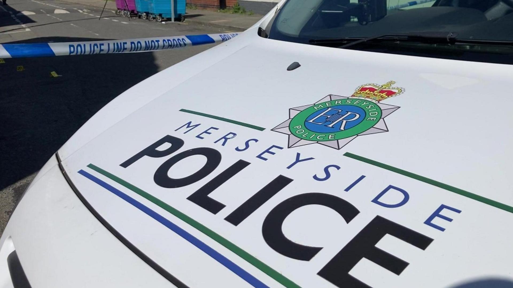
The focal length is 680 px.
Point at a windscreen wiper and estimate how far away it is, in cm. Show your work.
Pixel: (393, 38)
Edge pixels: (309, 42), (456, 35)
Size in the image = √((456 - 309)² + (42 - 35)²) = 147 px
Physical size ≈ 40.0 cm
Depth = focal length × physical size / size in the image = 680 × 40.0 / 147 = 185.0 cm
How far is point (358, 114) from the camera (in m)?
1.623
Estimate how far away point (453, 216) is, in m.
1.287
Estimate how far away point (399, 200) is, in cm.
134.4
